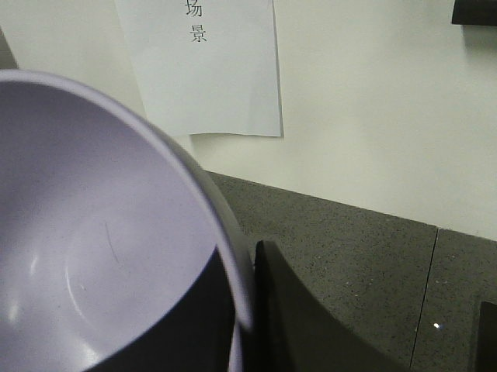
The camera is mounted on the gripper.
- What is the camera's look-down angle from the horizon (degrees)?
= 41
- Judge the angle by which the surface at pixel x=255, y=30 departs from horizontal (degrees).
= 85
